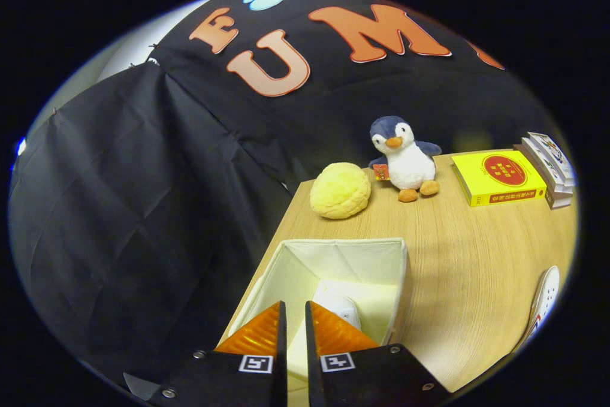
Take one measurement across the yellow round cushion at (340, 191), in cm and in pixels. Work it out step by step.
True size ≈ 15.5 cm
Endpoints: (310, 191), (371, 191)
Size in the image = 371 - 310 = 61 px
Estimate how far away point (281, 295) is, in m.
0.304
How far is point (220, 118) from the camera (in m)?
0.800
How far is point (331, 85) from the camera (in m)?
0.507
